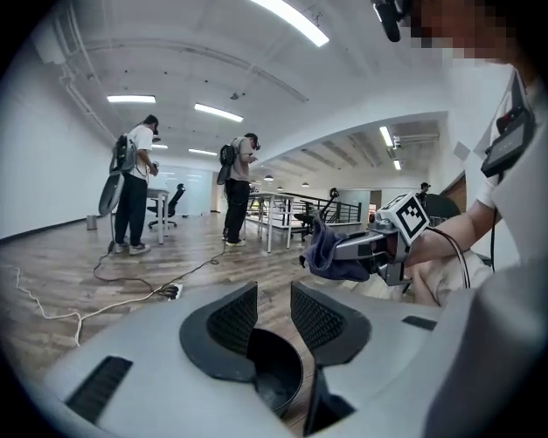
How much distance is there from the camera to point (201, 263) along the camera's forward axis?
1.16 meters

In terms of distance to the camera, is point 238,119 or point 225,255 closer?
point 225,255

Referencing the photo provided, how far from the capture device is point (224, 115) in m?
2.61

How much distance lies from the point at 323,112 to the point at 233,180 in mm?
2322

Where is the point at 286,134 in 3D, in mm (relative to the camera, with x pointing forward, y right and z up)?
(2990, 312, 2138)

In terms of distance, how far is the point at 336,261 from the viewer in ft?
0.70

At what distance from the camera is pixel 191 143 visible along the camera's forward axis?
13.138 feet

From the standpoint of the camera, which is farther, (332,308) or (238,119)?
(238,119)

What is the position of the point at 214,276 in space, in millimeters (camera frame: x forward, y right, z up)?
(969, -483, -467)

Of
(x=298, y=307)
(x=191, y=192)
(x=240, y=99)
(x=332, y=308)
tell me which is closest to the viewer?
(x=332, y=308)

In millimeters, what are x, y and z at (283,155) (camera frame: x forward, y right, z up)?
(3364, 262, 1724)

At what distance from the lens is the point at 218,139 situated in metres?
3.85

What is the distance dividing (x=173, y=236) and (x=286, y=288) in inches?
80.52

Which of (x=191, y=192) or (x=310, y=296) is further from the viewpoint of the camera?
(x=191, y=192)

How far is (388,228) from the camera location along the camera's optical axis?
184mm

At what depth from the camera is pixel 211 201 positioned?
16.046ft

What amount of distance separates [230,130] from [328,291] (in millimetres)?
4511

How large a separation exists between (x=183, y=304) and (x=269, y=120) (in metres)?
3.93

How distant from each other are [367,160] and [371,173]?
1.756 ft

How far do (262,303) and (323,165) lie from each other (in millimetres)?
4917

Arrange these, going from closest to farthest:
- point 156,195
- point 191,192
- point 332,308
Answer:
point 332,308 → point 156,195 → point 191,192

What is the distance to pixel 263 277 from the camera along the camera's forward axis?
1.05 metres

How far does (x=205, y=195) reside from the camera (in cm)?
485.0
